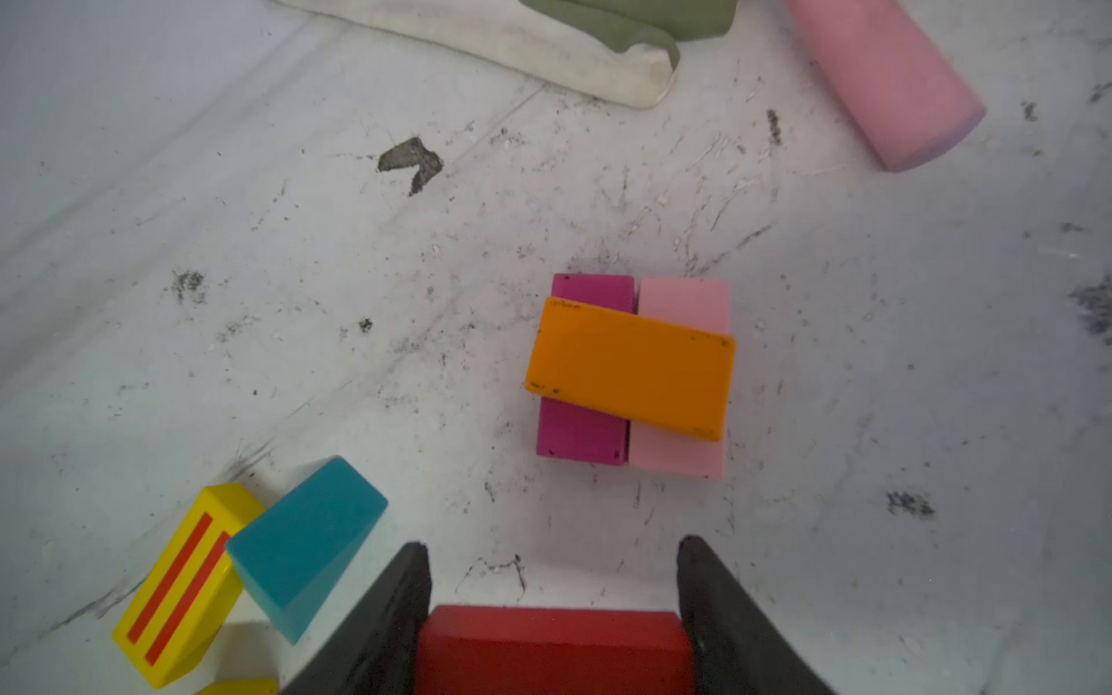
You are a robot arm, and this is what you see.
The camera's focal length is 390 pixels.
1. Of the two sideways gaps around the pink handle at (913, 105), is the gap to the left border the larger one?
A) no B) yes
B) yes
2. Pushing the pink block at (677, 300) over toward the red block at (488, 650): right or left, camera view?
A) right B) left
B) left
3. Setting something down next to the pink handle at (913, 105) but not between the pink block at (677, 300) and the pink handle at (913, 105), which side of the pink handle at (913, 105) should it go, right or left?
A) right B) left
A) right
